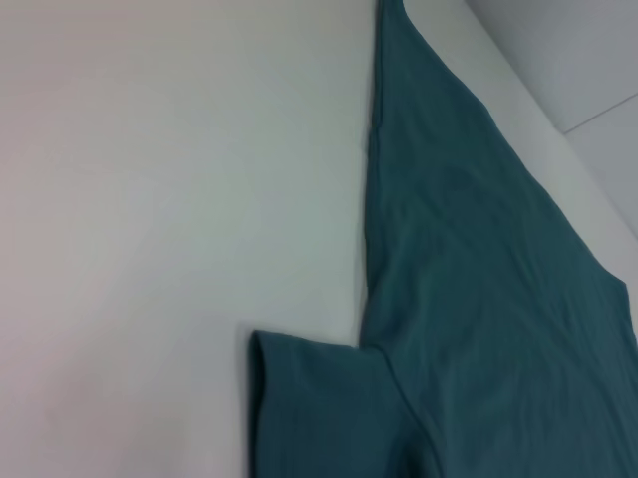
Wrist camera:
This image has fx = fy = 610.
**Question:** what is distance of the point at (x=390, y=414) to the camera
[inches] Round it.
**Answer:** 12 inches

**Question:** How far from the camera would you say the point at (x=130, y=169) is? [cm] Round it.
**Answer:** 24 centimetres

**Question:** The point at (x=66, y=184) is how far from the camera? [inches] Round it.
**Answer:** 8 inches

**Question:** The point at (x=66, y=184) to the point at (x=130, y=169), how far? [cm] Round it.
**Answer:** 3 centimetres

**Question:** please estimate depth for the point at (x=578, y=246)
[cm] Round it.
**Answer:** 75 centimetres

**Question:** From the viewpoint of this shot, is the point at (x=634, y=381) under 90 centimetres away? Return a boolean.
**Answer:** true

